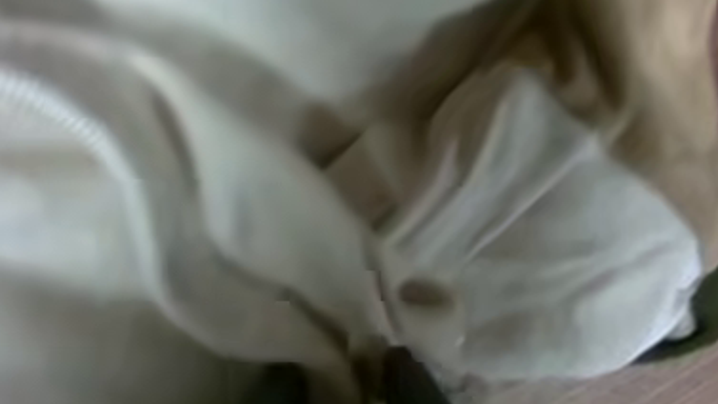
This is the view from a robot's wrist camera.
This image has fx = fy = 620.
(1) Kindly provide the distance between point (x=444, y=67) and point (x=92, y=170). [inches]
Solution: About 3.1 inches
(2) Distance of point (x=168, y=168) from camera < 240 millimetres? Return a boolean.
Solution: True
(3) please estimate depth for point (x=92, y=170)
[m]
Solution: About 0.106 metres
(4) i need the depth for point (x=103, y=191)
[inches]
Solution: About 4.2 inches
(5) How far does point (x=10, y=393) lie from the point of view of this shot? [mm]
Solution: About 114 millimetres
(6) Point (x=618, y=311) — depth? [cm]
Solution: About 17.3 centimetres
